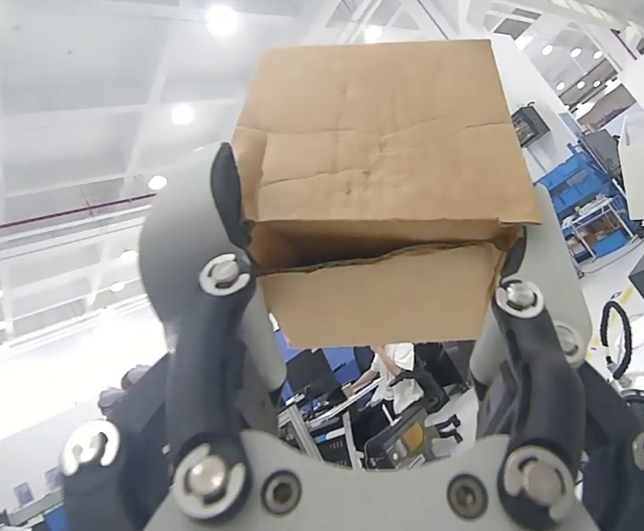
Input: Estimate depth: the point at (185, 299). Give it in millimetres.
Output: 94 millimetres.
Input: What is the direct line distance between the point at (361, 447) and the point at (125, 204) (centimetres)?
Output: 615.9 centimetres.
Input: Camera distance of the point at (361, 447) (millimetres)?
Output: 3455 millimetres.
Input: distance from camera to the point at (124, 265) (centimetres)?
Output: 833.4 centimetres.
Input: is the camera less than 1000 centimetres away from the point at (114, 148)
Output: Yes.
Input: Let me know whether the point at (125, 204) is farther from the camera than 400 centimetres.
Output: Yes.
